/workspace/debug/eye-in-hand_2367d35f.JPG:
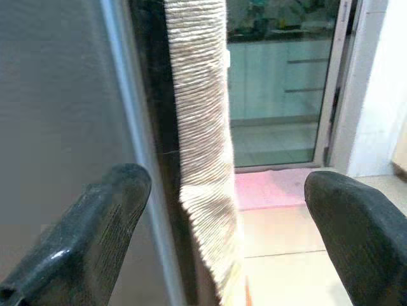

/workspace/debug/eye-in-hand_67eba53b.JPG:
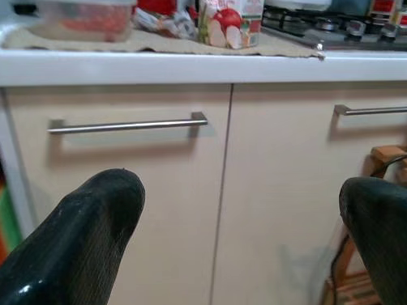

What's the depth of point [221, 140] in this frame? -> Approximately 19.2 inches
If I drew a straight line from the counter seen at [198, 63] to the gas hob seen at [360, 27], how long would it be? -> Approximately 13.1 inches
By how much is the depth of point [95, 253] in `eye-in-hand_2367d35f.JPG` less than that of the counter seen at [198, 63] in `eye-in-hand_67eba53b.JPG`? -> 13.8 inches
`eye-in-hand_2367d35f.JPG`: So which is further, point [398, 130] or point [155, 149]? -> Point [398, 130]
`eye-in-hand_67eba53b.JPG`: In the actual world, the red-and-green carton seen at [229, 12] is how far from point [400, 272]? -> Approximately 16.4 inches
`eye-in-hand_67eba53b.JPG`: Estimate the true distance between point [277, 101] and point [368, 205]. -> Approximately 16.4 inches
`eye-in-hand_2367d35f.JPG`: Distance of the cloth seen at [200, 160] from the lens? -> Approximately 4.8 inches
